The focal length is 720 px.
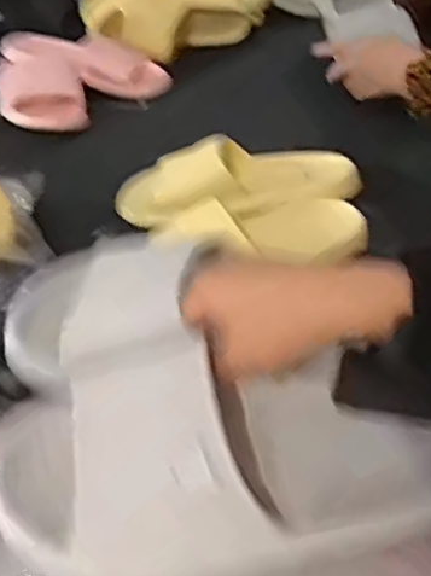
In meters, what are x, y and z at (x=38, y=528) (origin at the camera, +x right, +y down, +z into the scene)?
(-0.088, 0.117, 0.381)

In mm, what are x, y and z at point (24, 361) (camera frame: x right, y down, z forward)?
(-116, 43, 453)

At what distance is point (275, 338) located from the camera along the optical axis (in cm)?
37.5

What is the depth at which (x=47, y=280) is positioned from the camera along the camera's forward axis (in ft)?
1.568

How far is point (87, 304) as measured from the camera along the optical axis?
18.14 inches

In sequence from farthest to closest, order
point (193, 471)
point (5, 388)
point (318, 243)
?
1. point (318, 243)
2. point (5, 388)
3. point (193, 471)

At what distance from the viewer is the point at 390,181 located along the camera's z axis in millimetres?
1062

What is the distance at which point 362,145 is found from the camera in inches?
41.55

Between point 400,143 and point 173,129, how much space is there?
38.3cm

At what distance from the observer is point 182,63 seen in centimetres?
113.8

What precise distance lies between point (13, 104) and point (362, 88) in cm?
46.8

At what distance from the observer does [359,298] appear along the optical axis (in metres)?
0.351

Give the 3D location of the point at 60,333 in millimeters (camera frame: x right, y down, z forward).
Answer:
(-95, 27, 453)

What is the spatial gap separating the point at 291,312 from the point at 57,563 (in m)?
0.166

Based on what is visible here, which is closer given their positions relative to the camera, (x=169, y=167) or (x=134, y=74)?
(x=169, y=167)

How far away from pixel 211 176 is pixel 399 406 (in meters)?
0.402

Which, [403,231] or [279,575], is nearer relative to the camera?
[279,575]

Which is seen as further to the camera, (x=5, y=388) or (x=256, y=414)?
(x=5, y=388)

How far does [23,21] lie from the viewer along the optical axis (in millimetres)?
1314

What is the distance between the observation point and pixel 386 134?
1.018 meters

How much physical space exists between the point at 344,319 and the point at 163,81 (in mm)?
779

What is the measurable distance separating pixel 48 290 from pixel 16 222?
0.723 feet

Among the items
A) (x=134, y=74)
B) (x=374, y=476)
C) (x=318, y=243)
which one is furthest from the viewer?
(x=134, y=74)
